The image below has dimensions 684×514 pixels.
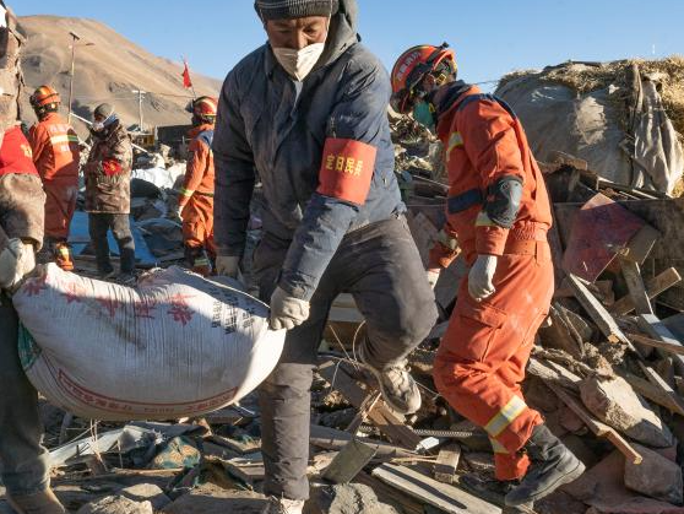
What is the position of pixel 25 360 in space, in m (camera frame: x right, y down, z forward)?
(-1.00, 0.32, 2.10)

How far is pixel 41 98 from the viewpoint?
7378 millimetres

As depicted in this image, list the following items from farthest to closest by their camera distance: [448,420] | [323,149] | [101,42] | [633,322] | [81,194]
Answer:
1. [101,42]
2. [81,194]
3. [633,322]
4. [448,420]
5. [323,149]

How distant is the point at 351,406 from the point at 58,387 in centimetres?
270

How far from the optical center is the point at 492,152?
10.8 ft

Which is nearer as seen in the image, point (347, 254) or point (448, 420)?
point (347, 254)

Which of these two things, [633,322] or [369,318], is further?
[633,322]

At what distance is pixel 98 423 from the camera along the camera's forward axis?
378 centimetres

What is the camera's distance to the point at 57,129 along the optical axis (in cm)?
742

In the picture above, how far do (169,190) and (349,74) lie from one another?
1047 centimetres

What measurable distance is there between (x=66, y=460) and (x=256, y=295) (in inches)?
57.8

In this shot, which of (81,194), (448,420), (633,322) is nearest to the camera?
(448,420)

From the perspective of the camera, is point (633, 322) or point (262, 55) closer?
point (262, 55)

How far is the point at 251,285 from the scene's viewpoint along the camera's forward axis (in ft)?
9.71

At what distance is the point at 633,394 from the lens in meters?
4.35

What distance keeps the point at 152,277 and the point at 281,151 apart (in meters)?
0.68

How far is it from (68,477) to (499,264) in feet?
7.41

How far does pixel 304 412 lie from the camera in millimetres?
2678

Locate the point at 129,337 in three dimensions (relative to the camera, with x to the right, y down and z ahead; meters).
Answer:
(-0.64, 0.24, 2.04)

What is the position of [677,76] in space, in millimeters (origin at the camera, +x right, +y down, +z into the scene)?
(3852, -2087, 8486)

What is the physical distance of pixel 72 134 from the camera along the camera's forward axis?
8.21 metres

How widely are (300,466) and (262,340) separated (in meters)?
0.68

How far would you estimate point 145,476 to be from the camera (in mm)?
3177
